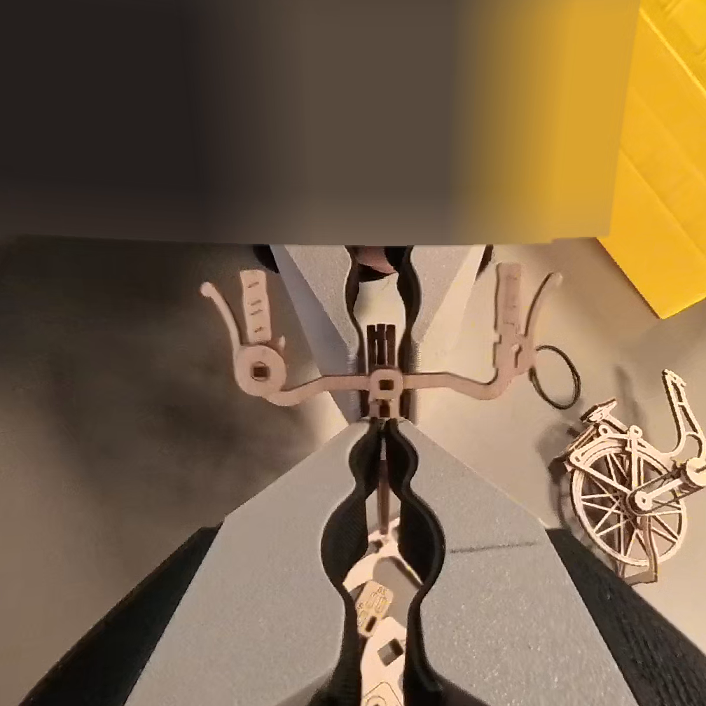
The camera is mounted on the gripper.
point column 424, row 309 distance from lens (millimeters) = 166
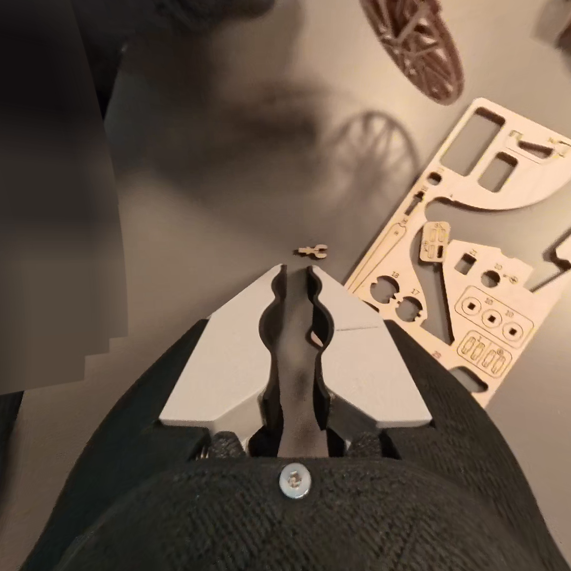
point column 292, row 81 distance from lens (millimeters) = 176
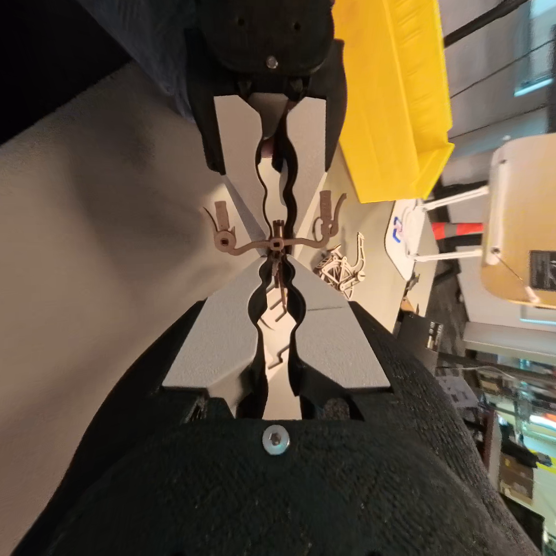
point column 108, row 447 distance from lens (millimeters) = 52
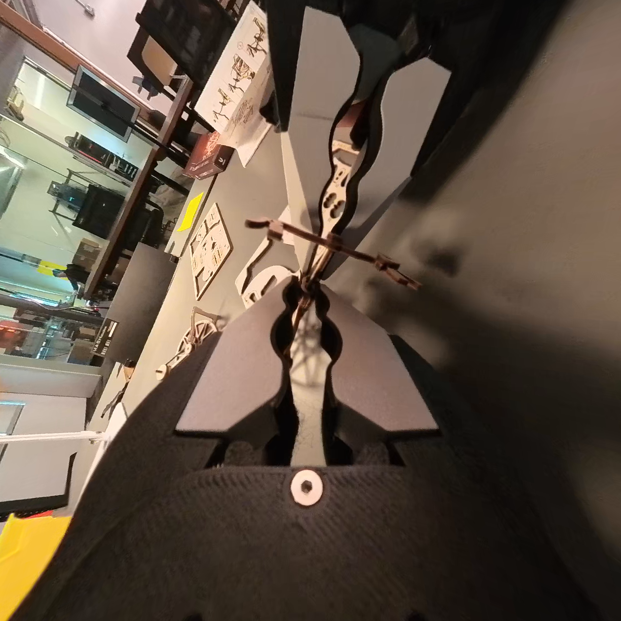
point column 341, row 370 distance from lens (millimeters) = 81
